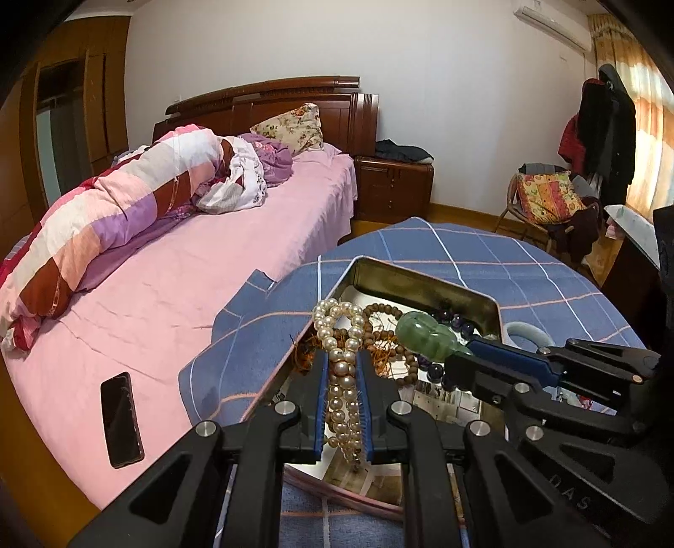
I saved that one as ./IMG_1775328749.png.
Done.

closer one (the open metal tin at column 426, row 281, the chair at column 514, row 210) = The open metal tin.
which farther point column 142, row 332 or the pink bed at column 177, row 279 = The pink bed at column 177, row 279.
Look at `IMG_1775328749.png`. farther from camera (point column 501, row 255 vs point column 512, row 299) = Point column 501, row 255.
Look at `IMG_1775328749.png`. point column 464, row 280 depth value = 30.8 centimetres.
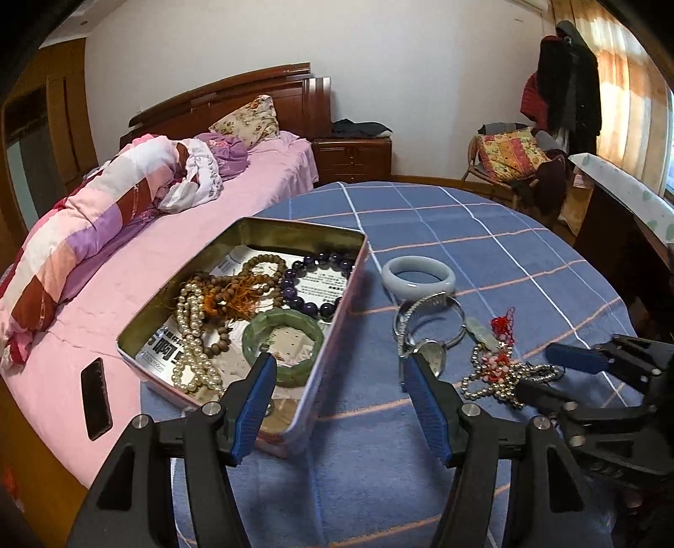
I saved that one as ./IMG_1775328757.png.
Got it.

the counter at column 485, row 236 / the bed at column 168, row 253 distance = 71.8 centimetres.
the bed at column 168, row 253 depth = 58.9 centimetres.
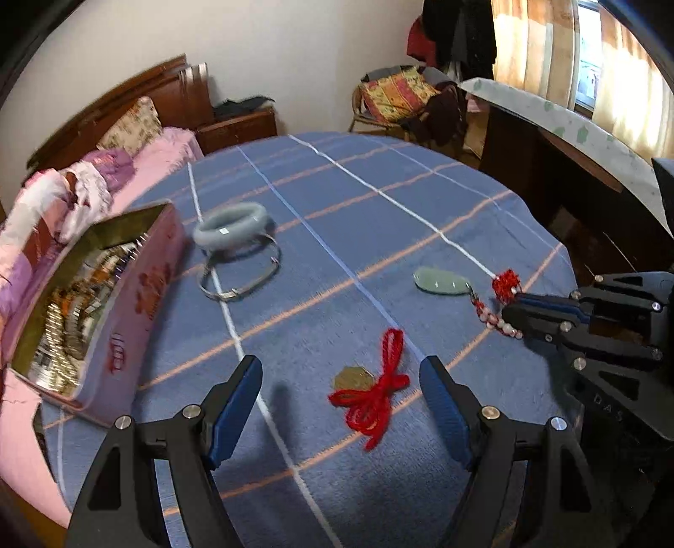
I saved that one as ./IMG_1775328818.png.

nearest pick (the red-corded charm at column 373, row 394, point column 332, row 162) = The red-corded charm at column 373, row 394.
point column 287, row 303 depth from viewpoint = 17.3 centimetres.
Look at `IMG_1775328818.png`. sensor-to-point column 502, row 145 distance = 86.6 centimetres.
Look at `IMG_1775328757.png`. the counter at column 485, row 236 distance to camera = 31.5 centimetres.
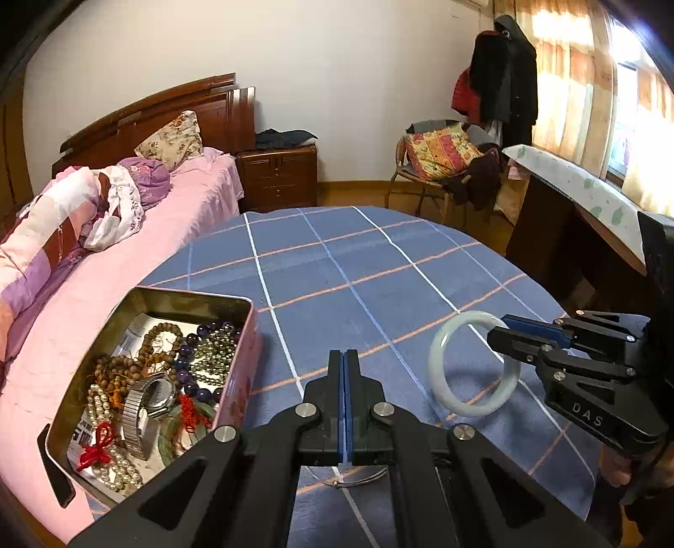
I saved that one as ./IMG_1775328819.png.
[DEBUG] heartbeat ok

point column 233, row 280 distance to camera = 28.9 centimetres.
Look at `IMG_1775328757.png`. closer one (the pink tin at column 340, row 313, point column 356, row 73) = The pink tin at column 340, row 313.
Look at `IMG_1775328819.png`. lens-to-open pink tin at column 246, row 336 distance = 18.5 centimetres.
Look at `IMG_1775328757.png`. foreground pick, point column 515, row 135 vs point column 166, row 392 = Point column 166, row 392.
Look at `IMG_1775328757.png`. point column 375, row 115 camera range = 167.3 centimetres.
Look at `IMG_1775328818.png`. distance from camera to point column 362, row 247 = 20.5 centimetres.
